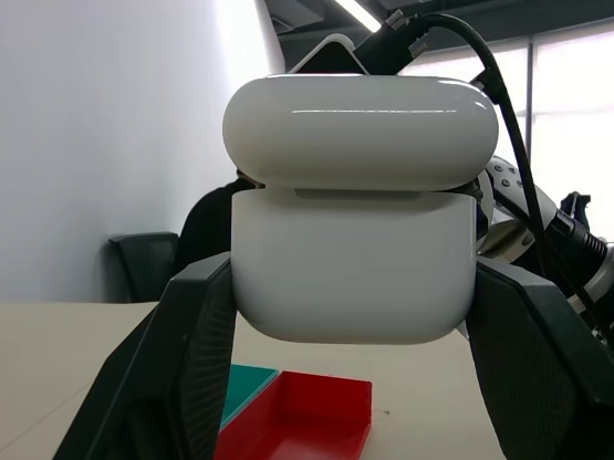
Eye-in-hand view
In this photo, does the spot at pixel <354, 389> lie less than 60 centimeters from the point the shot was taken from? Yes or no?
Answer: yes
